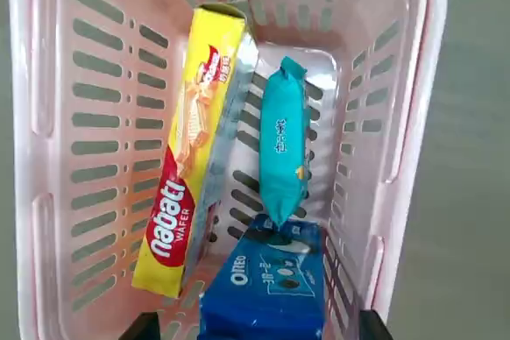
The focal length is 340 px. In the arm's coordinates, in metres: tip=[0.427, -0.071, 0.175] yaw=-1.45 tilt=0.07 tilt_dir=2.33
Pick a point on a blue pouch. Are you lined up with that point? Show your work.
Blue pouch: at (262, 334)
Going straight down, the gripper lands at: (262, 313)
Offset right in the image: about 0.000 m
Offset up in the image: about -0.009 m
Image right, in the arm's axes = (cos(yaw), sin(yaw)) = (cos(-1.45), sin(-1.45)) = (0.121, -0.993)
Image up, in the arm's axes = (-sin(yaw), cos(yaw)) = (0.993, 0.121)
Move = offset right * image right + offset up * image up = 0.000 * (0.121, -0.993) + (-0.009) * (0.993, 0.121) = (-0.009, -0.001) m
Goal = tip + move = (0.427, -0.071) + (-0.009, -0.001) = (0.418, -0.072) m
Length of the move = sqrt((-0.009)^2 + (-0.001)^2) = 0.009 m
Lined up (within 0.02 m)? 0.009 < 0.02, so yes
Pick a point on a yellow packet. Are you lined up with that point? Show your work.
Yellow packet: at (187, 198)
Going straight down, the gripper lands at: (262, 313)
Offset right in the image: about -0.059 m
Offset up in the image: about 0.040 m
Image right, in the arm's axes = (cos(yaw), sin(yaw)) = (cos(-1.45), sin(-1.45)) = (0.121, -0.993)
Image up, in the arm's axes = (-sin(yaw), cos(yaw)) = (0.993, 0.121)
Move = offset right * image right + offset up * image up = -0.059 * (0.121, -0.993) + 0.040 * (0.993, 0.121) = (0.033, 0.063) m
Goal = tip + move = (0.427, -0.071) + (0.033, 0.063) = (0.460, -0.008) m
Length of the move = sqrt(0.033^2 + 0.063^2) = 0.071 m
Lined up (within 0.02 m)? 0.071 >= 0.02, so no
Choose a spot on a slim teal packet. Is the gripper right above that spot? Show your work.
Slim teal packet: at (286, 153)
Going straight down, the gripper lands at: (262, 313)
Offset right in the image: about 0.005 m
Offset up in the image: about 0.068 m
Image right, in the arm's axes = (cos(yaw), sin(yaw)) = (cos(-1.45), sin(-1.45)) = (0.121, -0.993)
Image up, in the arm's axes = (-sin(yaw), cos(yaw)) = (0.993, 0.121)
Move = offset right * image right + offset up * image up = 0.005 * (0.121, -0.993) + 0.068 * (0.993, 0.121) = (0.068, 0.003) m
Goal = tip + move = (0.427, -0.071) + (0.068, 0.003) = (0.495, -0.068) m
Length of the move = sqrt(0.068^2 + 0.003^2) = 0.068 m
Lined up (within 0.02 m)? 0.068 >= 0.02, so no
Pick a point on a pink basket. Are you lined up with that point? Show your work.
Pink basket: at (51, 159)
Going straight down, the gripper lands at: (262, 313)
Offset right in the image: about -0.117 m
Offset up in the image: about 0.070 m
Image right, in the arm's axes = (cos(yaw), sin(yaw)) = (cos(-1.45), sin(-1.45)) = (0.121, -0.993)
Image up, in the arm's axes = (-sin(yaw), cos(yaw)) = (0.993, 0.121)
Move = offset right * image right + offset up * image up = -0.117 * (0.121, -0.993) + 0.070 * (0.993, 0.121) = (0.055, 0.125) m
Goal = tip + move = (0.427, -0.071) + (0.055, 0.125) = (0.482, 0.054) m
Length of the move = sqrt(0.055^2 + 0.125^2) = 0.137 m
Lined up (within 0.02 m)? 0.137 >= 0.02, so no
